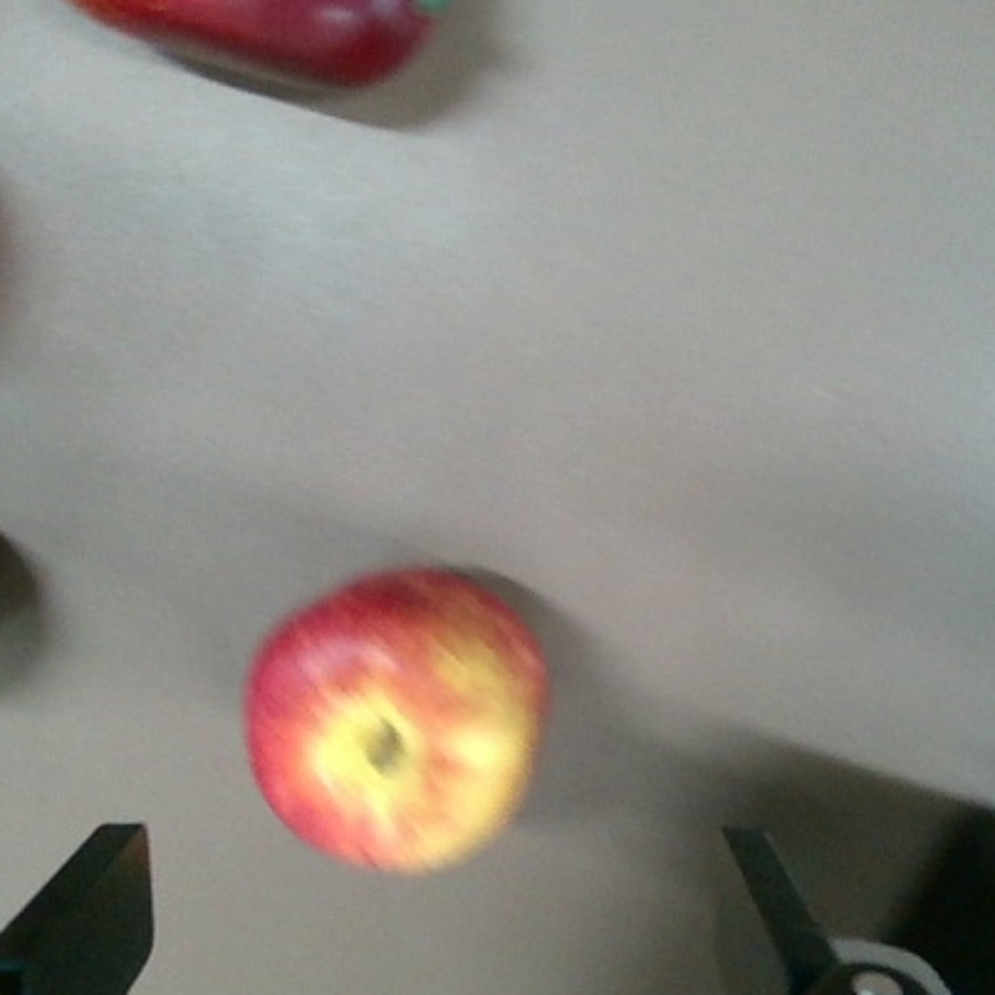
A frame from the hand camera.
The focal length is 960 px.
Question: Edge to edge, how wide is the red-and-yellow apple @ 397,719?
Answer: Side to side, the width of the red-and-yellow apple @ 397,719 is about 7.0 cm.

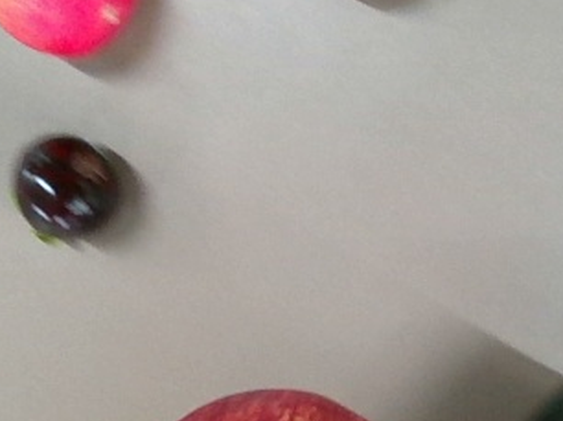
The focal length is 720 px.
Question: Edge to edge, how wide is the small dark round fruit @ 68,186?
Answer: Side to side, the width of the small dark round fruit @ 68,186 is about 5.5 cm.

